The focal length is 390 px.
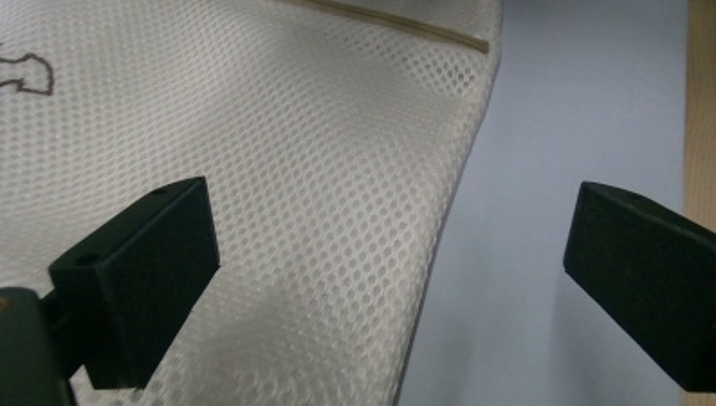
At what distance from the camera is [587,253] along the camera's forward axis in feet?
0.292

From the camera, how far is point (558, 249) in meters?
0.135

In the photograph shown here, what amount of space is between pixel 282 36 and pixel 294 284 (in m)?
0.117

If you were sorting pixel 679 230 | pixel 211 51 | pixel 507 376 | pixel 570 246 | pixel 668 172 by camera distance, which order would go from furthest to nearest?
pixel 211 51, pixel 668 172, pixel 507 376, pixel 570 246, pixel 679 230

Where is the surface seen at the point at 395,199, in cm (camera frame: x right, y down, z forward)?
(1.3, -0.1, 13.9)

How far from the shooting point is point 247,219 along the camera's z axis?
0.137 m

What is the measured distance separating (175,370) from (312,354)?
36mm

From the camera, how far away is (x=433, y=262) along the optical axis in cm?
13.3

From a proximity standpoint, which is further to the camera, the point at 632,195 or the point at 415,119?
the point at 415,119

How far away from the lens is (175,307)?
0.079 meters

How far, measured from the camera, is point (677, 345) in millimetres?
69

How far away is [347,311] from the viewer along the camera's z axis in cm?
11.9

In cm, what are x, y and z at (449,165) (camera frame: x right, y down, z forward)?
(3.4, -1.4, 14.6)

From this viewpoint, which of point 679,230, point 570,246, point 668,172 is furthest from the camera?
point 668,172

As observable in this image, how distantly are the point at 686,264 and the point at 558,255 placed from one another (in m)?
0.068

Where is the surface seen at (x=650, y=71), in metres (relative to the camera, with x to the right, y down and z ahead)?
(0.131, -0.059, 0.173)

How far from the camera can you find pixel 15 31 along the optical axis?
18.4 centimetres

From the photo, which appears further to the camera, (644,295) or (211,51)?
(211,51)

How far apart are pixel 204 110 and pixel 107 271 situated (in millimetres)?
114

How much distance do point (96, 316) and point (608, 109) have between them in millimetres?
188

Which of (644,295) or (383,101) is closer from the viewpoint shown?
(644,295)

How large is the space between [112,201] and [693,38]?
0.860 feet

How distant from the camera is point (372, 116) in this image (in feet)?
0.515
